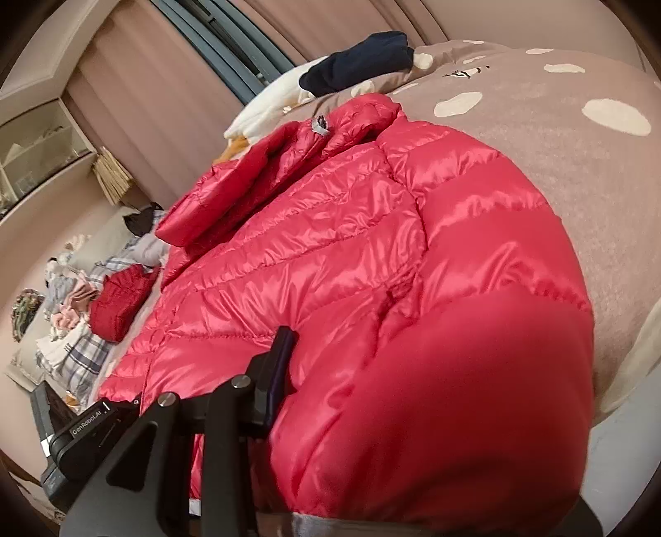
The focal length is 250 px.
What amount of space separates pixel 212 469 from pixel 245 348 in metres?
0.077

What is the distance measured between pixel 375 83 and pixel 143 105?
1.630 meters

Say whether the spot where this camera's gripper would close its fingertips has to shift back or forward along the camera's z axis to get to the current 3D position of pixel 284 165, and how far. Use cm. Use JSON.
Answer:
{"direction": "forward", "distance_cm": 10.6}

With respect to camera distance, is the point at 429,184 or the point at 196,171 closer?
the point at 429,184

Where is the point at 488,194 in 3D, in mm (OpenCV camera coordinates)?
(66, -32, 88)

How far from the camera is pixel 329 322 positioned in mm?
95

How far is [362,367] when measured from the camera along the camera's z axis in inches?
2.85

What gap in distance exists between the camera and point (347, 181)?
15.9 centimetres

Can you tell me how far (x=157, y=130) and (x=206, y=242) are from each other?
5.492 ft

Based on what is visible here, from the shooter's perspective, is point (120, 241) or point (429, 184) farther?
point (120, 241)

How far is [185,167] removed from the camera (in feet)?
4.677

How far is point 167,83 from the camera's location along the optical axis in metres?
1.027

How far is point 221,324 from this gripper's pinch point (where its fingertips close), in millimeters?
65

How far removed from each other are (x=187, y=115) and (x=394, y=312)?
176.6 cm

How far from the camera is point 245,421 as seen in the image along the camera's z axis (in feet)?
0.212

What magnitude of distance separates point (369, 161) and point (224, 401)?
6.15 inches

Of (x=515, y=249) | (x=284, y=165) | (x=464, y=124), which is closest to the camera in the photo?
(x=515, y=249)

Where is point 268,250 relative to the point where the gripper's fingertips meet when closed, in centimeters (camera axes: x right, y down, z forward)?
(-4.0, -4.9, 2.3)

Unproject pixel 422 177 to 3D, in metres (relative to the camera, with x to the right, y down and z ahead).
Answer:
(0.048, -0.049, 0.121)

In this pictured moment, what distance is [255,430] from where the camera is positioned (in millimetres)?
65

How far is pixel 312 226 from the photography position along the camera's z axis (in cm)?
14.3

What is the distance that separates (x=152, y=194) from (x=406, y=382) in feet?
6.840

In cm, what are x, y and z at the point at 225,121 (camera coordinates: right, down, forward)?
(-64.5, -91.3, 125.9)

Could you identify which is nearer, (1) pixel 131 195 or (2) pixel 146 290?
(2) pixel 146 290

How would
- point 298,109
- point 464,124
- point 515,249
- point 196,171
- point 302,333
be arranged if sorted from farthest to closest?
point 196,171 > point 298,109 > point 464,124 > point 302,333 > point 515,249

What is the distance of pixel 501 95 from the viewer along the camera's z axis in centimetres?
18.1

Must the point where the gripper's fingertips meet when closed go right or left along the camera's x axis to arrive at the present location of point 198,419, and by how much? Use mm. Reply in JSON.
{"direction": "left", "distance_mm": 45}
